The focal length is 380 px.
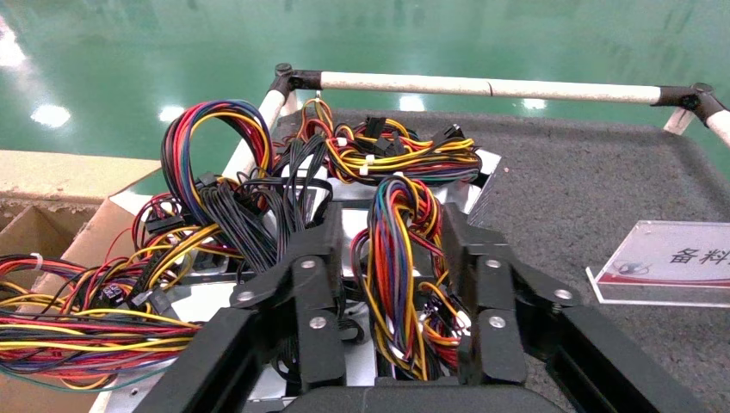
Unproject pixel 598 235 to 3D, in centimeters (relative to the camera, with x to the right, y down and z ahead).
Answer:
(27.2, 2.9, 44.0)

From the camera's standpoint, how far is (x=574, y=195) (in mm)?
486

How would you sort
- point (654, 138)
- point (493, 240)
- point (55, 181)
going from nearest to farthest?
point (493, 240)
point (55, 181)
point (654, 138)

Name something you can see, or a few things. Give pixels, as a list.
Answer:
- power supply (405, 211)
- white placard (667, 263)

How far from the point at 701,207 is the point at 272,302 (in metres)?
0.59

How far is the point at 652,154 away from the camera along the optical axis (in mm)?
549

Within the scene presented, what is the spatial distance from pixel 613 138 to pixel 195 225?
23.90 inches

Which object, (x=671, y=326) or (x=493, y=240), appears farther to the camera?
(x=671, y=326)

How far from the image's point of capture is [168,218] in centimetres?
24.2

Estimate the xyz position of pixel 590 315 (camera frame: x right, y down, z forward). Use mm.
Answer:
(55, 26, 93)

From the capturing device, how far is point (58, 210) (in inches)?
17.54

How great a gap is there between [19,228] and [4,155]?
17.4 centimetres

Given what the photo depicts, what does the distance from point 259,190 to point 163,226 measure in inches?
2.68

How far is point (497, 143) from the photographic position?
22.23 inches

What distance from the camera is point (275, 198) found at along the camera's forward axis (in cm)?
22.7

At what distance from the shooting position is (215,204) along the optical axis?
0.730 ft

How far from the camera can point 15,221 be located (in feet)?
1.38

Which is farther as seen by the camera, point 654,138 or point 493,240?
point 654,138
